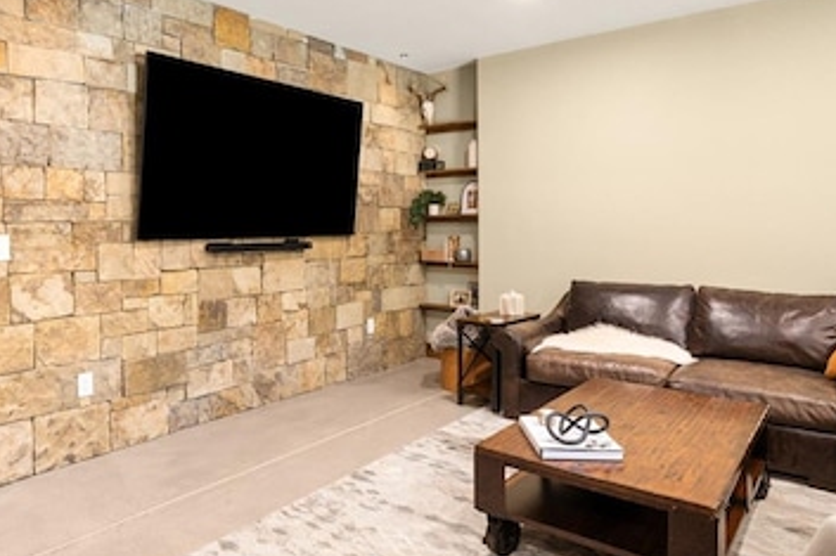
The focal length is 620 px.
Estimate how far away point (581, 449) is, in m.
2.107
